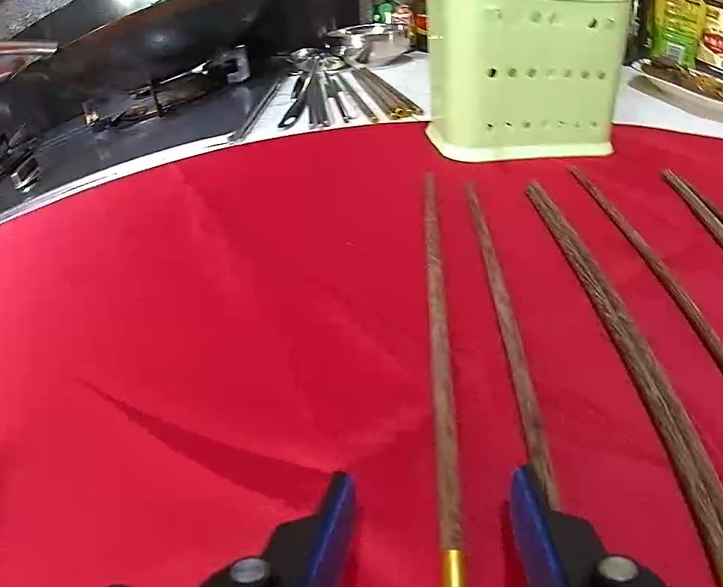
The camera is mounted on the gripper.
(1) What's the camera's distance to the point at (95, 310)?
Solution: 24.1 cm
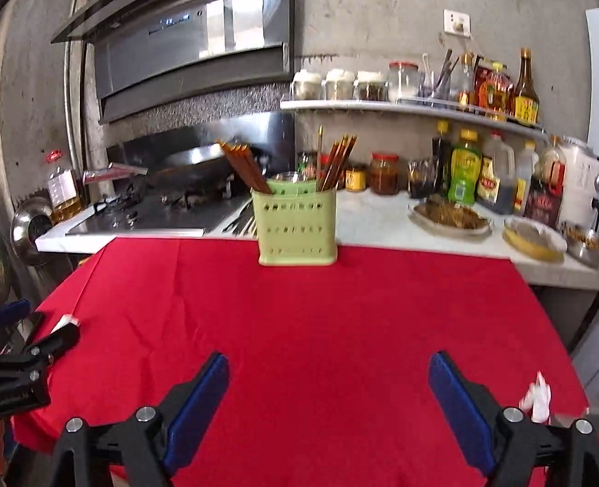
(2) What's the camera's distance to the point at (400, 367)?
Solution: 29.1 cm
